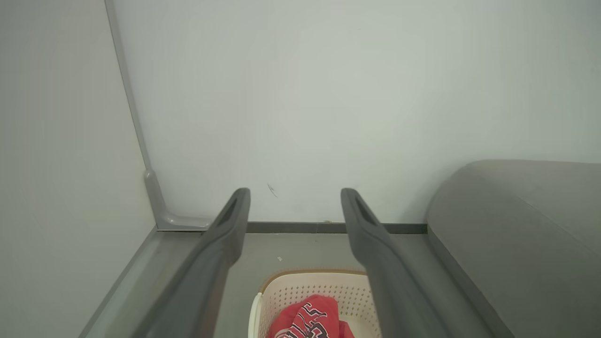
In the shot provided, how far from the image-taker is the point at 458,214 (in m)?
0.587

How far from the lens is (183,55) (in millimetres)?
525

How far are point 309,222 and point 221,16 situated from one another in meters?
0.631

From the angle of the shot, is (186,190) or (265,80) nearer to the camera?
(265,80)

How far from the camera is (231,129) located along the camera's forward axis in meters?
0.614

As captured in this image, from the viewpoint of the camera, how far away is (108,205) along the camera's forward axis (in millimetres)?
480

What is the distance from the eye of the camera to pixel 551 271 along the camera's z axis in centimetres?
36.6

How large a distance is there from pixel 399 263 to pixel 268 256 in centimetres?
68.2

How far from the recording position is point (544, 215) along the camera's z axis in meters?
0.407

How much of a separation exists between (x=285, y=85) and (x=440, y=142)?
46.0 centimetres

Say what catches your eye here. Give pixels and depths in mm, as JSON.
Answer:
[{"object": "wrists", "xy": [235, 232], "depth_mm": 89}]

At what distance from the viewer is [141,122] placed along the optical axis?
0.586 m

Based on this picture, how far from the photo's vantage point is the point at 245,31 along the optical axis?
507 millimetres

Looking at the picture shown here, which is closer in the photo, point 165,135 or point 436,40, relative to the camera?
point 436,40

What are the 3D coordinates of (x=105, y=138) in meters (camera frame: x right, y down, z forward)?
(-0.400, -0.053, 0.468)

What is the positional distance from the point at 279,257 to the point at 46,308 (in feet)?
1.629

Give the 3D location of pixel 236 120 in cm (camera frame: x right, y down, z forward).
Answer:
(-16.2, -11.1, 60.3)
